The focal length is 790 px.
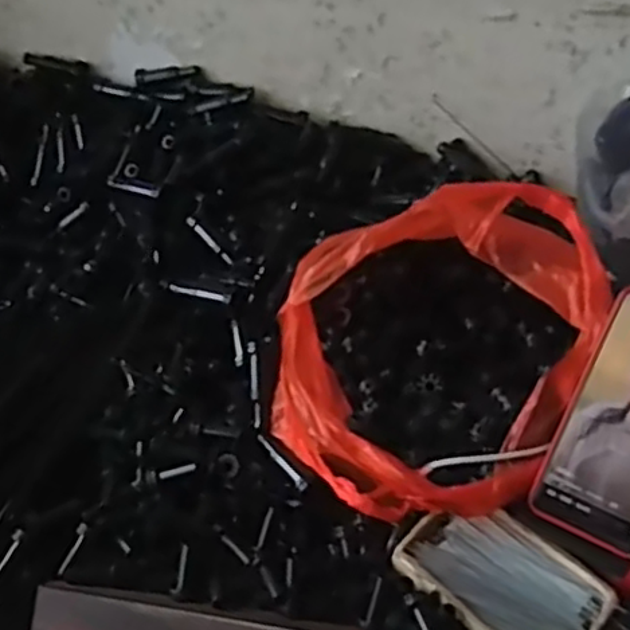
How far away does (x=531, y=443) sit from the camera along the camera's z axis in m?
0.54

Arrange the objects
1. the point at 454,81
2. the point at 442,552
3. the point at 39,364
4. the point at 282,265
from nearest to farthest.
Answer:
the point at 442,552 < the point at 39,364 < the point at 282,265 < the point at 454,81

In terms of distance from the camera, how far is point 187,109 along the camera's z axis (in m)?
0.82

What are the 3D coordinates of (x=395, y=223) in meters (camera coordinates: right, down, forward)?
(0.060, -0.068, 0.590)

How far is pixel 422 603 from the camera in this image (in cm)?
50.8

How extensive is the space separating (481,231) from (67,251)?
40.0 cm

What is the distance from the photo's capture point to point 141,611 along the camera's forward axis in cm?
51.5

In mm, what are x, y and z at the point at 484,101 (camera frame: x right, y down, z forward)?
(170, -214, 805)

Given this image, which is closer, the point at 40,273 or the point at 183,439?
the point at 183,439

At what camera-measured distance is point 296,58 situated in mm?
813

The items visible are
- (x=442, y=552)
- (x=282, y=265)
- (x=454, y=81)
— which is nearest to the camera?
(x=442, y=552)

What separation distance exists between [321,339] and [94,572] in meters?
0.23

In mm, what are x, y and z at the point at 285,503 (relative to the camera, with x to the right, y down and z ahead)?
(-21, 137, 566)

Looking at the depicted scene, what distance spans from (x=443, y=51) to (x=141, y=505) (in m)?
0.52

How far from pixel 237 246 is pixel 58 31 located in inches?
13.59

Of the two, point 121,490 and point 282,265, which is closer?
point 121,490

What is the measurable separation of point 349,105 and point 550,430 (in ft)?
1.46

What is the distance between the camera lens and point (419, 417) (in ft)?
1.87

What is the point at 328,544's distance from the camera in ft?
1.80

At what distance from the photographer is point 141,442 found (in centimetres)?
58.3

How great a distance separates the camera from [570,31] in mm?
746

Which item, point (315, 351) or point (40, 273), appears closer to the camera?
point (315, 351)

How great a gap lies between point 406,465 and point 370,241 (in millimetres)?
169
